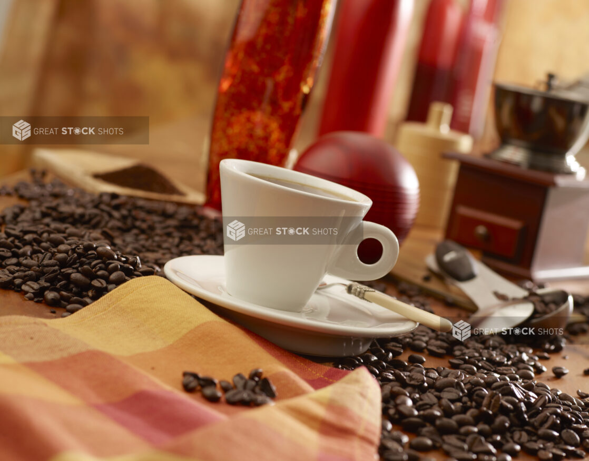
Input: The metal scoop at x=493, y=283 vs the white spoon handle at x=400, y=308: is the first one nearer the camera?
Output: No.
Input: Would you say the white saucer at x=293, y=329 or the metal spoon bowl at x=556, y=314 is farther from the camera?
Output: The metal spoon bowl.
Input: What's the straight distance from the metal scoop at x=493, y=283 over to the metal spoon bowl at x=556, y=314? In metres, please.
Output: Around 0.083 m.
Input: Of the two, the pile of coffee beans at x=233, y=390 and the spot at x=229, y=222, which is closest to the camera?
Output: The pile of coffee beans at x=233, y=390.
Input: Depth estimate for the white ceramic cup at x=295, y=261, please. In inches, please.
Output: Around 21.4 in.
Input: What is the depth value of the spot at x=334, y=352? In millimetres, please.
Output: Around 538 mm.
